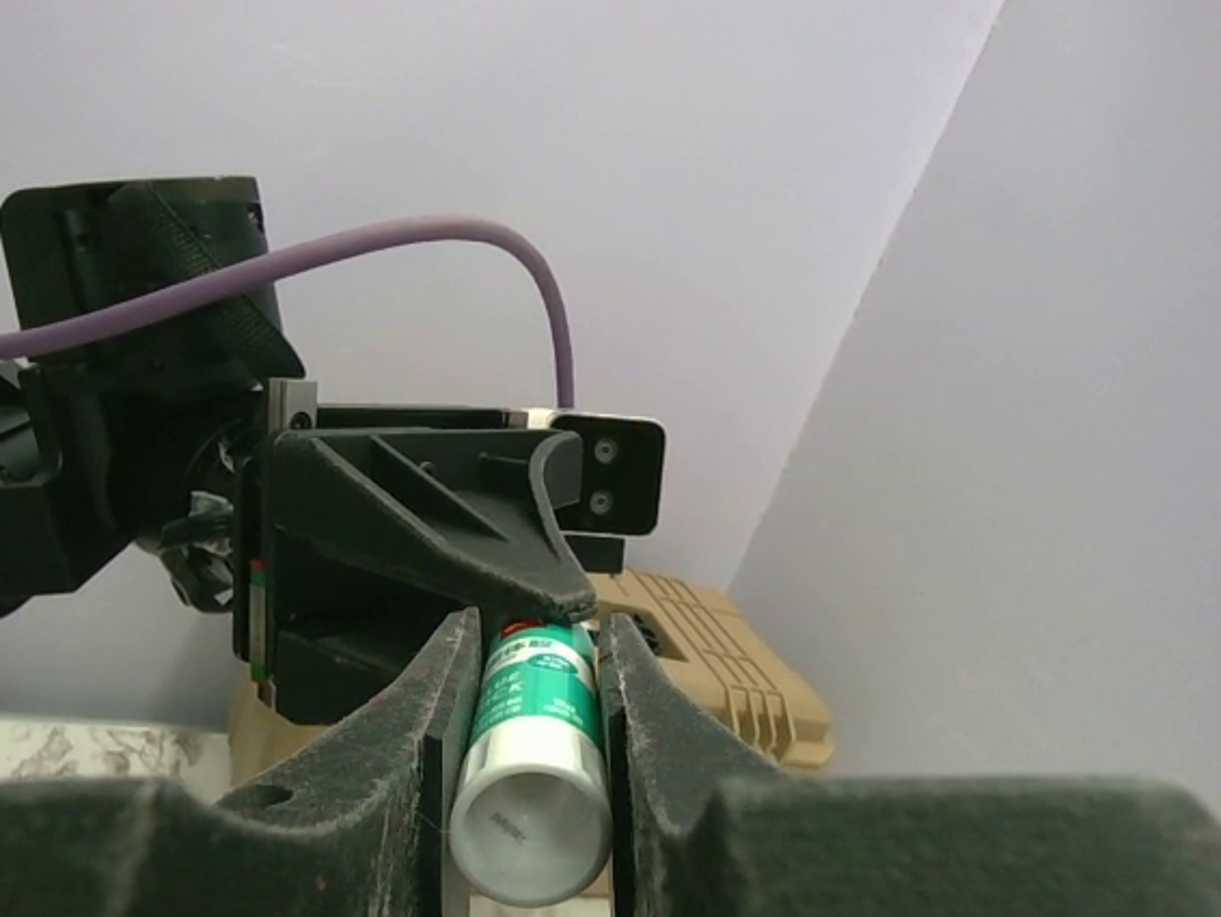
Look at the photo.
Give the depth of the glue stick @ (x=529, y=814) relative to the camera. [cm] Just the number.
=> 10.1
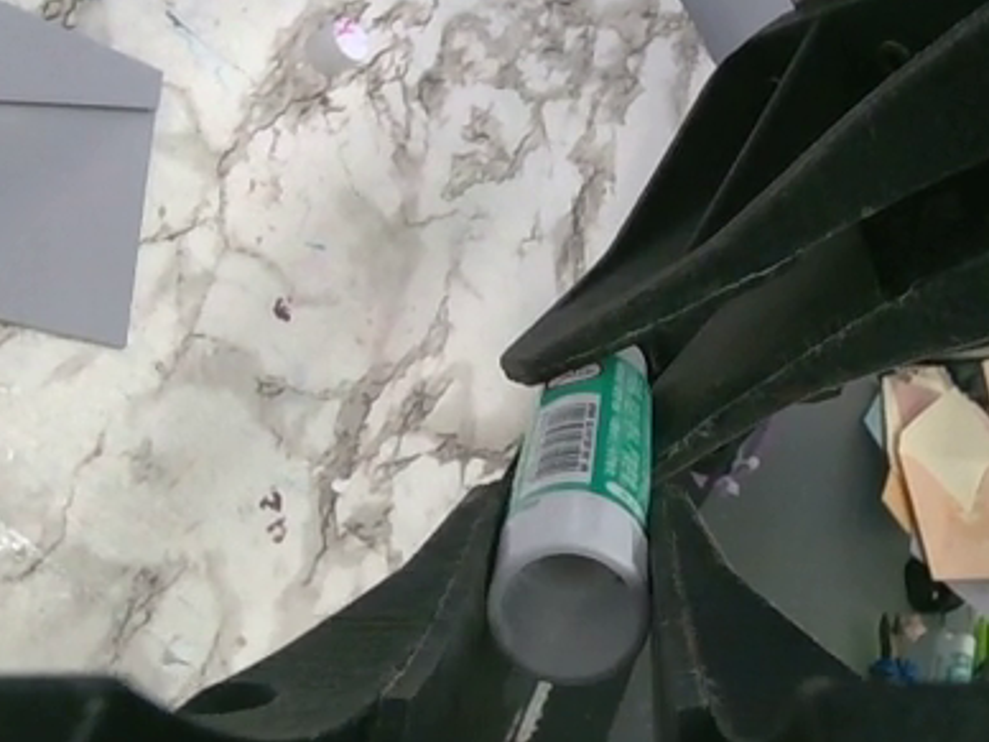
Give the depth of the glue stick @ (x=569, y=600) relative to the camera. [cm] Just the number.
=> 11.6
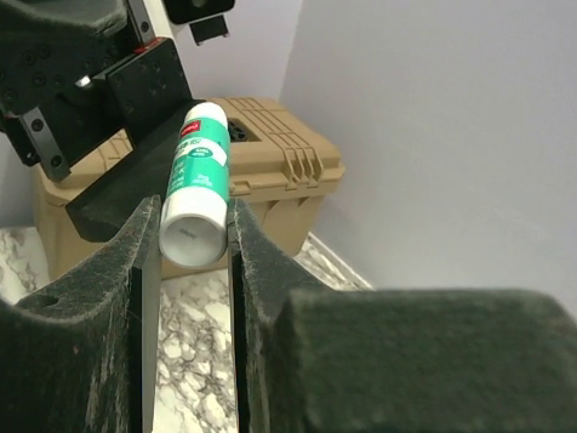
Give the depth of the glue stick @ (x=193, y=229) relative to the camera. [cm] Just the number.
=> 12.6
